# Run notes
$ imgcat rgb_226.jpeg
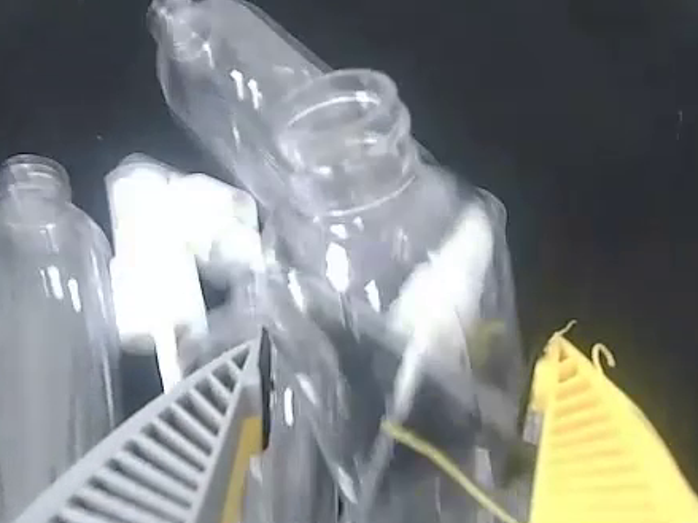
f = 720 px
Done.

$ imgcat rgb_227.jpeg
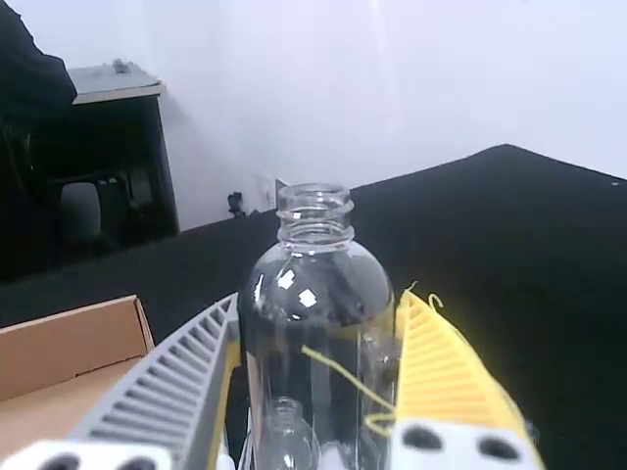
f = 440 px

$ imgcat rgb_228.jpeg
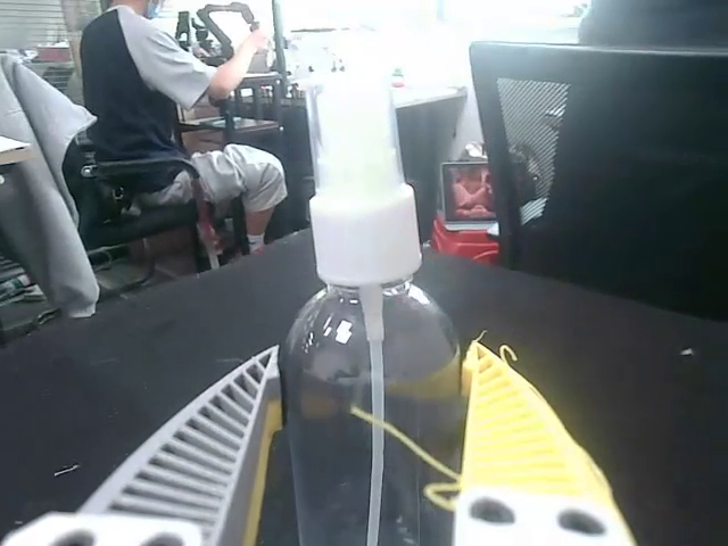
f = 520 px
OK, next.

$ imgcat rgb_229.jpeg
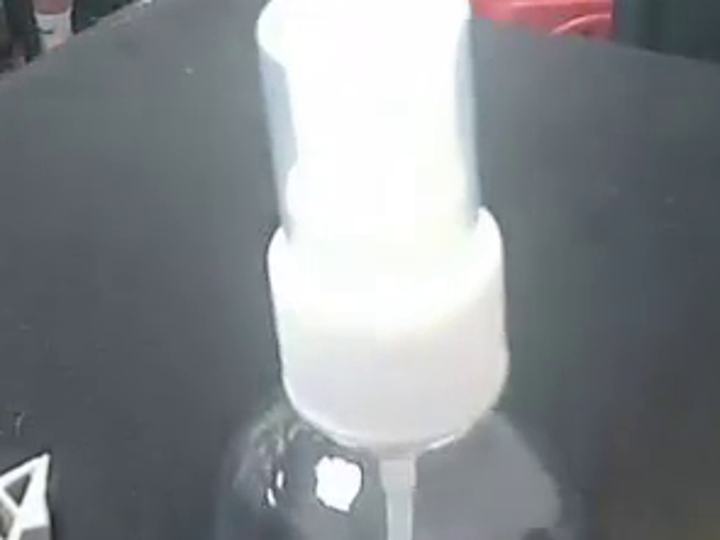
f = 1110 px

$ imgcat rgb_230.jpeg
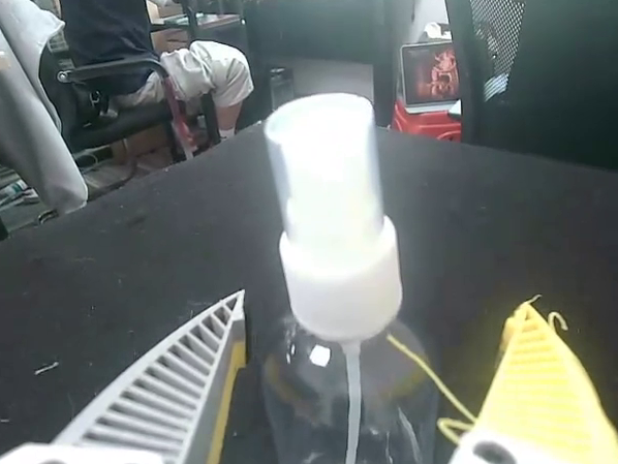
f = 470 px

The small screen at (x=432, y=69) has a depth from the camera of 153.7 cm.
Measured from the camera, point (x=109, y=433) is 8.1 cm away.
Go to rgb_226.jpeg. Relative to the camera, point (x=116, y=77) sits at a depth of 30.2 cm.
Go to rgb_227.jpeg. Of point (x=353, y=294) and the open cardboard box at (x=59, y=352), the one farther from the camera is the open cardboard box at (x=59, y=352).
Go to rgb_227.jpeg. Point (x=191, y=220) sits 156.8 cm from the camera.
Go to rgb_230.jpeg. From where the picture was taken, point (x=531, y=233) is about 30.2 cm away.
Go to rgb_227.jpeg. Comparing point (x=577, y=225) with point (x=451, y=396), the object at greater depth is point (x=577, y=225).
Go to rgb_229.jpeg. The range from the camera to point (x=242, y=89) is 44.5 cm.
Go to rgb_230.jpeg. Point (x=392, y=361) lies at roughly 9.8 cm from the camera.
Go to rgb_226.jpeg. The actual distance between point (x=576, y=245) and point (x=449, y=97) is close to 8.1 cm.
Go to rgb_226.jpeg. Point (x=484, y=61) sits 28.2 cm from the camera.
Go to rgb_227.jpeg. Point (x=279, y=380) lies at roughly 11.6 cm from the camera.
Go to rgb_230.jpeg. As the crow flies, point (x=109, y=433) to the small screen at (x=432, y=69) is 162.0 cm.
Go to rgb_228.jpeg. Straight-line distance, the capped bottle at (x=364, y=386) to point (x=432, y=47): 224.9 cm.
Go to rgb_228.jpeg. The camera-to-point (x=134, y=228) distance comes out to 146.9 cm.
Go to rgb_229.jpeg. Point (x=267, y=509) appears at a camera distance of 11.6 cm.
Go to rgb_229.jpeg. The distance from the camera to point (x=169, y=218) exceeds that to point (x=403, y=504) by 25.1 cm.
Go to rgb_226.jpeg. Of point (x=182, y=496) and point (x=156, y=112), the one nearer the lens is point (x=182, y=496).
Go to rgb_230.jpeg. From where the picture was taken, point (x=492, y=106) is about 63.5 cm away.
